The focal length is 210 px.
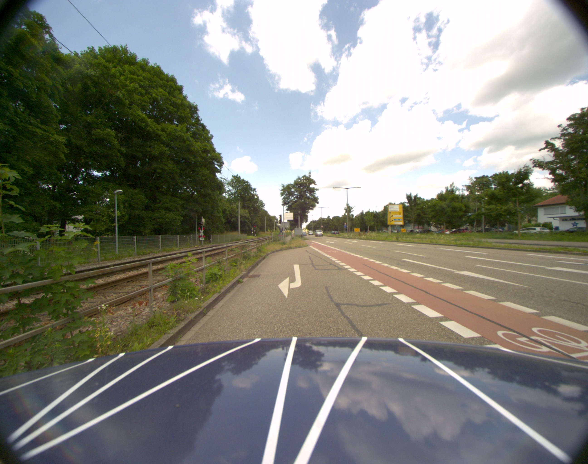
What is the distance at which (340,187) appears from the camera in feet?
135

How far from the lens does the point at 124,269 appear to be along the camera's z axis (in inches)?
391

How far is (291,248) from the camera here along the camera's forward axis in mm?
18612

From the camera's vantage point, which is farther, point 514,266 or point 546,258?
point 546,258

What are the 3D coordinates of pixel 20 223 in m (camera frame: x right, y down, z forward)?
(-14.48, -0.54, 10.87)

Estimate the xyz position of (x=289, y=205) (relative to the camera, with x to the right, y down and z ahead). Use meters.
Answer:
(-1.15, -5.85, 41.75)

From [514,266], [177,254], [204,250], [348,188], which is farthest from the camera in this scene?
[348,188]

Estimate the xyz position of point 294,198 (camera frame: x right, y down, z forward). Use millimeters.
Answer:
(-129, -6965, 40440)

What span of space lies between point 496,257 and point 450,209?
2650cm

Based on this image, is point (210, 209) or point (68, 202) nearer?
point (68, 202)

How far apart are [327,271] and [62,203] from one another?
742 inches

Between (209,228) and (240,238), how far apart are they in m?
10.0

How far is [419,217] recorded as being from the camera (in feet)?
136

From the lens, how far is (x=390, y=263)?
9776 mm

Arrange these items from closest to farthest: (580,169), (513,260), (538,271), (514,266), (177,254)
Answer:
1. (538,271)
2. (514,266)
3. (513,260)
4. (177,254)
5. (580,169)

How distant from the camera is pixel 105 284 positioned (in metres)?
2.60

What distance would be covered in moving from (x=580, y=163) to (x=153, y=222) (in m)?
46.3

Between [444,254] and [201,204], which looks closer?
[444,254]

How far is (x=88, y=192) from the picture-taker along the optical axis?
14806mm

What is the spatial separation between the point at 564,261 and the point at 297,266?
1120cm

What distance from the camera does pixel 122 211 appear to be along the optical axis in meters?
16.4

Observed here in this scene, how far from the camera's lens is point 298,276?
7.81 meters

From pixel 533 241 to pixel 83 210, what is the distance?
128ft
